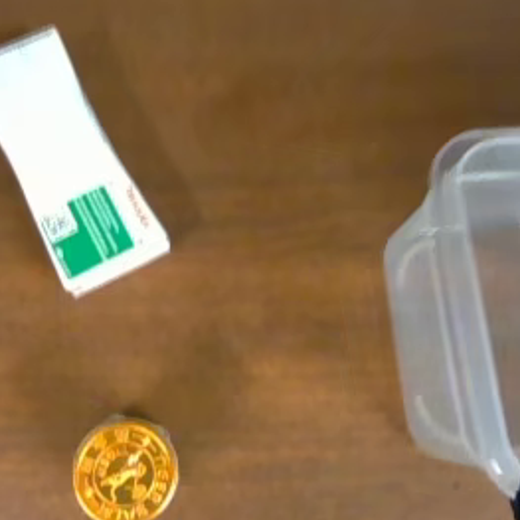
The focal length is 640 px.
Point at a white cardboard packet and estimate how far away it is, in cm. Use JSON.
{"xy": [97, 222], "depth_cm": 28.9}
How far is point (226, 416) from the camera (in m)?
0.300
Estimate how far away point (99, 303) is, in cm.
31.0
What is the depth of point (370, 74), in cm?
35.8
